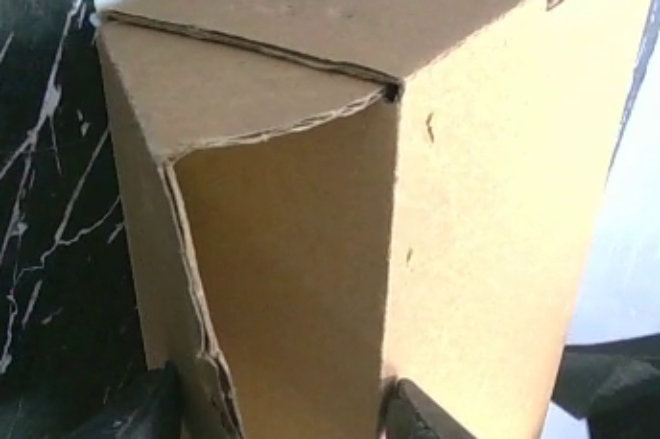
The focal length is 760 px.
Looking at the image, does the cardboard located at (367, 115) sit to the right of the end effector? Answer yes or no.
Yes
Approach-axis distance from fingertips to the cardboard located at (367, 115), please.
0.6 centimeters
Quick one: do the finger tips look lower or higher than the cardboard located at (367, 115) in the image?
Lower
